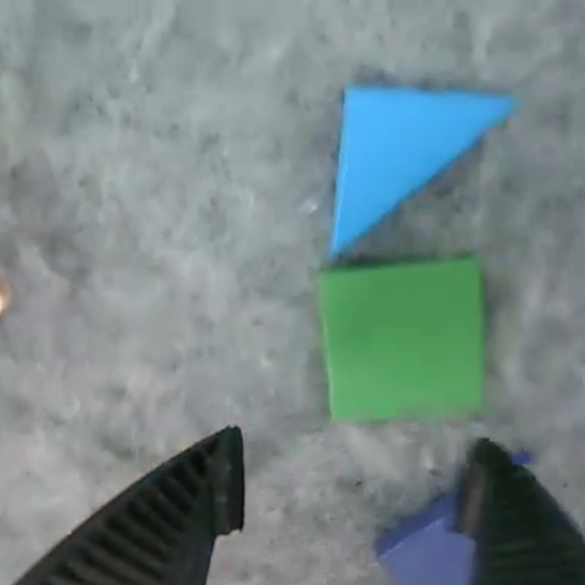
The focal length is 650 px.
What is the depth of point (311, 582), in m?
0.189
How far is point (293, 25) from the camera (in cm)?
13.4
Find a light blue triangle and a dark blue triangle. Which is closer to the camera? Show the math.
Light blue triangle: pixel (397, 144), depth: about 13.5 cm
Dark blue triangle: pixel (433, 563), depth: about 17.9 cm
Depths: 13.5 < 17.9
Closer: light blue triangle
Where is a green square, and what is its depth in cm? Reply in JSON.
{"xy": [402, 338], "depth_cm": 15.1}
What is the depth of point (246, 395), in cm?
16.6
